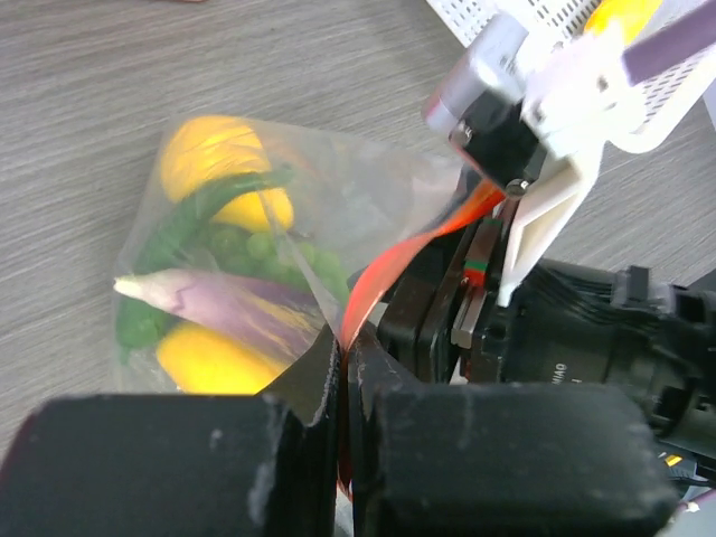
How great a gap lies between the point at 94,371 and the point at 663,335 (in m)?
0.329

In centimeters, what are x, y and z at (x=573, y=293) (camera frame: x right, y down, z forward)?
(7.7, 0.8, 15.7)

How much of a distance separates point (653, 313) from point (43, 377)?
35.0 cm

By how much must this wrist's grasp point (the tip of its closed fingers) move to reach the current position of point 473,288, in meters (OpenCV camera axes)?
(0.043, -0.012, 0.003)

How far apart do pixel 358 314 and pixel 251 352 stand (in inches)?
6.47

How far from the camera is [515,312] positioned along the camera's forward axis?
0.156 m

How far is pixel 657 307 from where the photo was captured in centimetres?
14.8

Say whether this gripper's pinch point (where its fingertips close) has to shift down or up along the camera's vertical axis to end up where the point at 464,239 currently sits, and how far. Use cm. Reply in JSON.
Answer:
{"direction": "up", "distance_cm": 2.9}

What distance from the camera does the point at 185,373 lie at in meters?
0.272

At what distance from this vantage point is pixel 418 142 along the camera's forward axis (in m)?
0.391

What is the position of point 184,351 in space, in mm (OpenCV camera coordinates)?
(-109, 50, 273)

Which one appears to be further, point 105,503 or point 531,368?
point 531,368

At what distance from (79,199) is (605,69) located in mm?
325

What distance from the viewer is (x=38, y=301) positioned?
295 millimetres

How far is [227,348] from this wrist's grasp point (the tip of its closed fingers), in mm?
148

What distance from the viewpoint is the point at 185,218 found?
30.2cm

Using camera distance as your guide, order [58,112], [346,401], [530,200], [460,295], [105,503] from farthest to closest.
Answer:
[58,112]
[460,295]
[530,200]
[346,401]
[105,503]

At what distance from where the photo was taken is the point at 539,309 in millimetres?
158

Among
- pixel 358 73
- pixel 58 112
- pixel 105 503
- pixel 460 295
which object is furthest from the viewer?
pixel 358 73

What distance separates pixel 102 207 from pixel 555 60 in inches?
12.05

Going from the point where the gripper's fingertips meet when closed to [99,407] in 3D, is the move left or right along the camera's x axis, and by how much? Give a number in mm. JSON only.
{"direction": "left", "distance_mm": 17}

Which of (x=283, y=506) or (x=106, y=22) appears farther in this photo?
(x=106, y=22)

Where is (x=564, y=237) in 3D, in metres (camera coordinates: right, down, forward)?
(0.204, -0.033, 0.434)

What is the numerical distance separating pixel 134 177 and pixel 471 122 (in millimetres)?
283

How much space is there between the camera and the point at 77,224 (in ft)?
1.001

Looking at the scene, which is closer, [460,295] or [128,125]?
[460,295]

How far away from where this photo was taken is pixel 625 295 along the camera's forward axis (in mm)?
155
